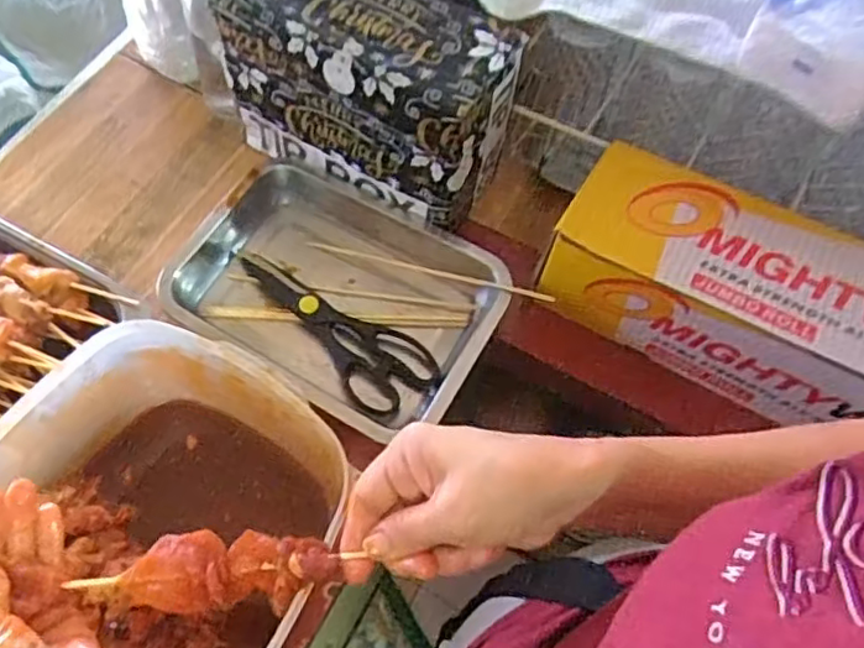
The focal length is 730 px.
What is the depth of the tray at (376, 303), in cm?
61.9
